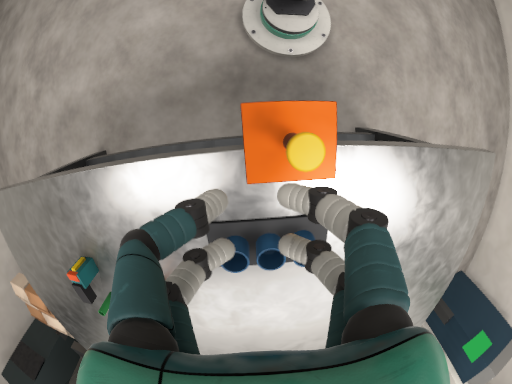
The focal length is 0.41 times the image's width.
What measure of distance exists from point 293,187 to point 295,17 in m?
1.059

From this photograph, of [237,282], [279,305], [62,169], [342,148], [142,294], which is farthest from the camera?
[62,169]

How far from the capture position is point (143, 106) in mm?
1006

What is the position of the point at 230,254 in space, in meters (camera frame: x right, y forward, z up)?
(-0.017, 0.133, -0.041)

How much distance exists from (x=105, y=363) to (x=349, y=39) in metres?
1.380

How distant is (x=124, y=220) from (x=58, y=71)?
1.560 metres

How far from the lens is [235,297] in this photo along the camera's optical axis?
43.5 centimetres

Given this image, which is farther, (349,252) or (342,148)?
(342,148)

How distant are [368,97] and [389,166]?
0.958 m

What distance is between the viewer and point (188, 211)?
0.315 feet

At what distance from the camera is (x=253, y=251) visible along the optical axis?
0.373m

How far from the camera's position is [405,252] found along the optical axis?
41.3cm

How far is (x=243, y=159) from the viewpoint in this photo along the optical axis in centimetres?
31.9

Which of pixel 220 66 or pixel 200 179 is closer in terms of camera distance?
pixel 200 179

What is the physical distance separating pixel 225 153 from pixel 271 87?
0.859 m

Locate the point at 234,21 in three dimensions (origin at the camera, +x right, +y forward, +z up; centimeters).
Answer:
(-11.5, 85.4, 91.6)

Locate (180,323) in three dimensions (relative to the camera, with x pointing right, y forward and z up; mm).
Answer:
(-33, 75, -58)

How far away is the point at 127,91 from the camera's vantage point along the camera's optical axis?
0.963m

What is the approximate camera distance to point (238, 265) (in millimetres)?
348

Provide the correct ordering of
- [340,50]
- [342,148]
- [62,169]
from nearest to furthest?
[342,148], [62,169], [340,50]

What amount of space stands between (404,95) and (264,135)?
131.0cm

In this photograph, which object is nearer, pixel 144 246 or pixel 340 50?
pixel 144 246

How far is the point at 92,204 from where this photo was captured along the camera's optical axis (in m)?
0.339
